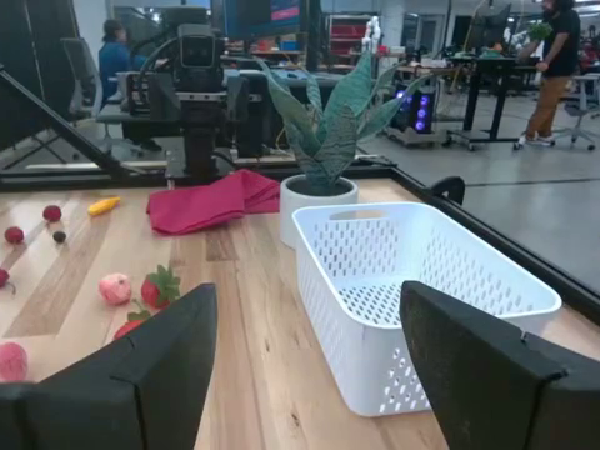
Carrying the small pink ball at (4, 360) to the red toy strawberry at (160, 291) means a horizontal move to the right in the frame.
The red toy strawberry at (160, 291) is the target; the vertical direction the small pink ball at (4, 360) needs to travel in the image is up.
